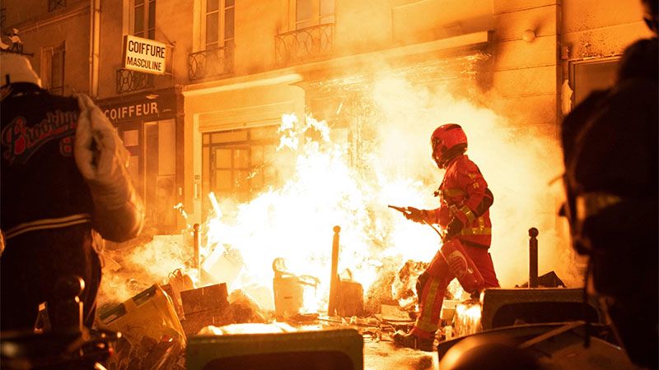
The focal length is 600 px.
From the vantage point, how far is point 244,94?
16234mm

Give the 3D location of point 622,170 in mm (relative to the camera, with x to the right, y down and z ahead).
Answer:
(894, -44, 1827)

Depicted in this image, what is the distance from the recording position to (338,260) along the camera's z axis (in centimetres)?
933

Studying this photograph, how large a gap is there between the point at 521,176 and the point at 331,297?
425 cm

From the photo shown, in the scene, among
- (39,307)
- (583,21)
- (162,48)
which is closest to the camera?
(39,307)

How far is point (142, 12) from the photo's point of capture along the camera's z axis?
19.7 meters

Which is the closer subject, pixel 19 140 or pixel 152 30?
pixel 19 140

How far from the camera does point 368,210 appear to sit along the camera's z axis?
443 inches

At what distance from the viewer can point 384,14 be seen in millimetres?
12906

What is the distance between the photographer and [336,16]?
14.0 meters

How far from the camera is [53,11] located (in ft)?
73.3

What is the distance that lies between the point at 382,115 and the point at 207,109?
6.69 m

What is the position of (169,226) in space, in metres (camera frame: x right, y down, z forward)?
(-4.90, 1.27, 18.30)

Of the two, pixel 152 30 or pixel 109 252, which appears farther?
pixel 152 30

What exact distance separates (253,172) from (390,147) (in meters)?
5.02

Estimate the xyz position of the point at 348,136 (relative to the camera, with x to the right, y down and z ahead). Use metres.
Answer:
(0.43, -1.06, 13.20)

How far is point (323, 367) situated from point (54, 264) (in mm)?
1326

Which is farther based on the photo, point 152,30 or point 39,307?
point 152,30

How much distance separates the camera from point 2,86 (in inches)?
122

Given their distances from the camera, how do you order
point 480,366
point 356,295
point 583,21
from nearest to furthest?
1. point 480,366
2. point 356,295
3. point 583,21

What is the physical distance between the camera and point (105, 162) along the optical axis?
113 inches

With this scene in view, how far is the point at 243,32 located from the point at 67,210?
14.0 m

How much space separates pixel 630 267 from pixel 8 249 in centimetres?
262
